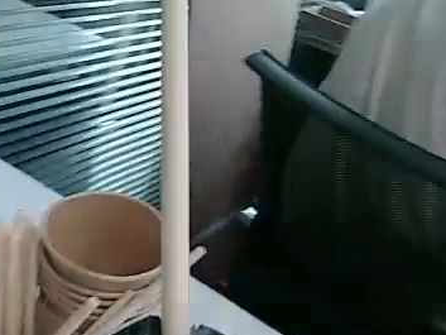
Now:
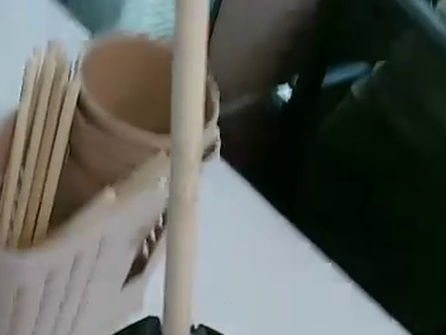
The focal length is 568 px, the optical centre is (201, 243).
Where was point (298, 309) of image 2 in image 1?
out of view
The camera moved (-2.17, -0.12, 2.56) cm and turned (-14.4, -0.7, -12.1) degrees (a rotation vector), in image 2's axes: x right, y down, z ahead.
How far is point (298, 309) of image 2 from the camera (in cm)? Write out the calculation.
Same point in image 1: out of view, so can't triangulate
Depth ≈ 44.5 cm
